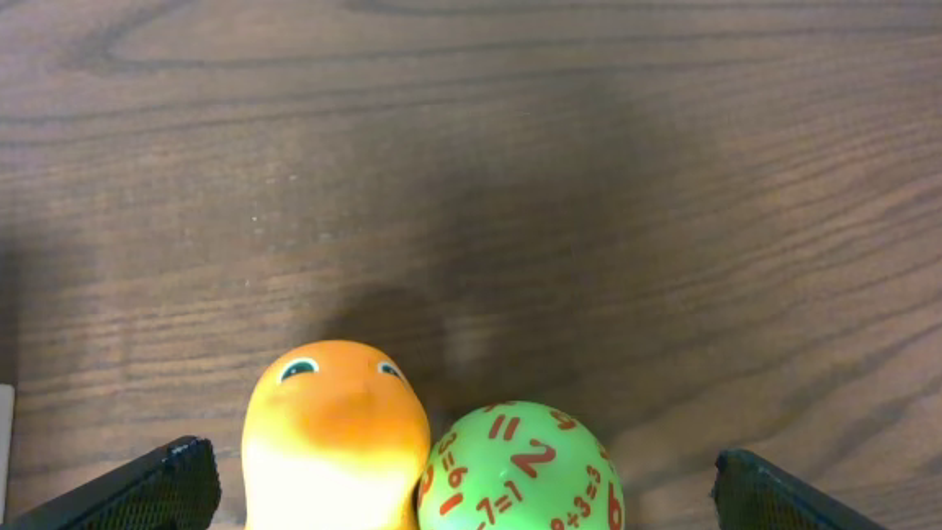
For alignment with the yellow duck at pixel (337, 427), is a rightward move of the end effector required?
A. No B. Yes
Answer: A
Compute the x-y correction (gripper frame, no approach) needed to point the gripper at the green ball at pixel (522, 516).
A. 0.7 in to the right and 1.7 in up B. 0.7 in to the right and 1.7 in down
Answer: B
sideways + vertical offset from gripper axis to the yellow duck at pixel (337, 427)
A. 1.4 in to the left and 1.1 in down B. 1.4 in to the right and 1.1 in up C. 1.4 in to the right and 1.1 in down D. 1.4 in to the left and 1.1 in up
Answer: A
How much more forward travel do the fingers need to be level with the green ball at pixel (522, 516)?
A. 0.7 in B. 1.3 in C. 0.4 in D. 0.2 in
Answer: B
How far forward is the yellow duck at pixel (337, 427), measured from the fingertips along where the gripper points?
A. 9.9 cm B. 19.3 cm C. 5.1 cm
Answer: C
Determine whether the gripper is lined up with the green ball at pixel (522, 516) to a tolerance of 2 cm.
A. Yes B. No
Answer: B
